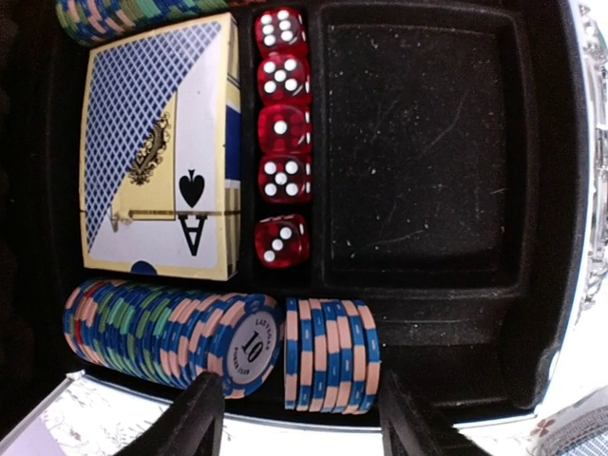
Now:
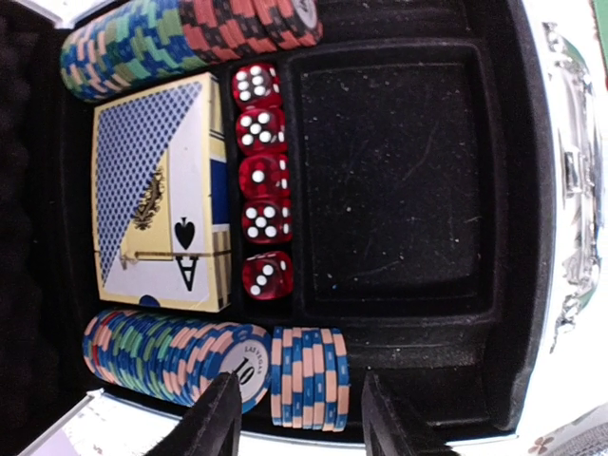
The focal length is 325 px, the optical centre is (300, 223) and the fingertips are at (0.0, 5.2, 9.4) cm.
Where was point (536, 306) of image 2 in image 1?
[570, 278]
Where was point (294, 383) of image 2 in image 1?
[317, 360]
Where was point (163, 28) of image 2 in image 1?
out of view
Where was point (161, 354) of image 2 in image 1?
[159, 330]
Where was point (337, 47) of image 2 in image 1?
[373, 1]
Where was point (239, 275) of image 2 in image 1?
[251, 240]
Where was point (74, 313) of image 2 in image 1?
[54, 284]
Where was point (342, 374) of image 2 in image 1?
[372, 350]
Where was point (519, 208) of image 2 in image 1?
[550, 181]
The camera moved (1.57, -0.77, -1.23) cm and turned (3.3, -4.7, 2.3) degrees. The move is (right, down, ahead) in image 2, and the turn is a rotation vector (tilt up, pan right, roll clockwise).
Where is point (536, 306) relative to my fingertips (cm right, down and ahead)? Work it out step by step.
In image 1: (570, 278)
Lens distortion: too large to triangulate
Depth by eye ≈ 7.8 cm
Right of the camera ≈ 7.1 cm
Down from the camera ≈ 2.5 cm
Offset = (right, down, depth) - fingertips = (7.1, 2.5, 7.8) - (0.0, 5.2, 9.4) = (7.1, -2.7, -1.6) cm
Is that point where the fingertips would close? no
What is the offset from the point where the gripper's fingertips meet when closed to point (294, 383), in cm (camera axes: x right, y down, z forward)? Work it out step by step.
In image 1: (317, 360)
Lens distortion: significant, but it mostly cancels in the depth
Corrected for the turn = (317, 360) rotated by (-3.3, 4.7, -2.3) degrees = (351, 383)
Parallax in x = 351 - 294 = 57 px
Pixels from centre = 351 - 300 = 51 px
Depth = (focal length * move right - pixels from centre * move ahead) / parallax = (325 * 1.57 - 51 * (-1.23)) / 57 = (510.25 - (-62.73)) / 57 = 572.98 / 57 = 10.1 cm
Right of the camera ≈ -0.2 cm
Down from the camera ≈ 5.4 cm
Offset = (right, down, depth) - fingertips = (-0.2, 5.4, 10.1) - (0.0, 5.2, 9.4) = (-0.2, 0.2, 0.7) cm
Is that point where the fingertips would close? maybe
